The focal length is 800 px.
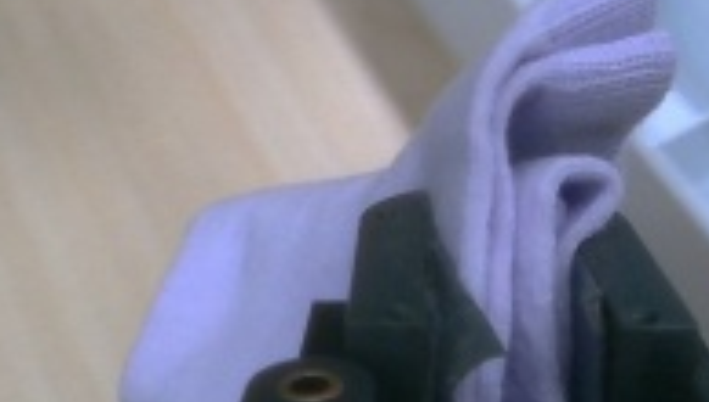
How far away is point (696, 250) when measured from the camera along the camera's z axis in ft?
0.584

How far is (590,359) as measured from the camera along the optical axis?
0.074m

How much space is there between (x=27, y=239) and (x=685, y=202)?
0.207m

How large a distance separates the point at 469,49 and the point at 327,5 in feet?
0.221

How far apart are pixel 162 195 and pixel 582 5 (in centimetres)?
20.7

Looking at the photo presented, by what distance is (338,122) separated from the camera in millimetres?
280

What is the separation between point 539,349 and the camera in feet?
0.261

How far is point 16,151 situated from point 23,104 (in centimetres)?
1.9

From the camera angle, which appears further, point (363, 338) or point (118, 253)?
point (118, 253)

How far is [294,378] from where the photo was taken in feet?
0.218

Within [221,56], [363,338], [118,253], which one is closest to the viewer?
[363,338]

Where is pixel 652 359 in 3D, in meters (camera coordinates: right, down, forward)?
(0.026, 0.014, 0.068)

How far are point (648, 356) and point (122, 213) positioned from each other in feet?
0.751

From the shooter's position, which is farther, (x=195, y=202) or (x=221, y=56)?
(x=221, y=56)

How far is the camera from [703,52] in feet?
0.869

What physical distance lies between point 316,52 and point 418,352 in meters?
0.234

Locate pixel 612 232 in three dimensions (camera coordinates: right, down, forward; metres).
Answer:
(0.029, 0.003, 0.087)

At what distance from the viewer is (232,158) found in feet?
0.910

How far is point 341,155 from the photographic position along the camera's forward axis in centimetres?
27.4

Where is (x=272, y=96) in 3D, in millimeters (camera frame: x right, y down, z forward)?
(-29, -37, 286)

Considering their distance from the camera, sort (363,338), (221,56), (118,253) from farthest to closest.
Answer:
(221,56) > (118,253) > (363,338)

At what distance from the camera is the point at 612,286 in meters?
0.075

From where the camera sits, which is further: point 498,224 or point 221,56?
point 221,56
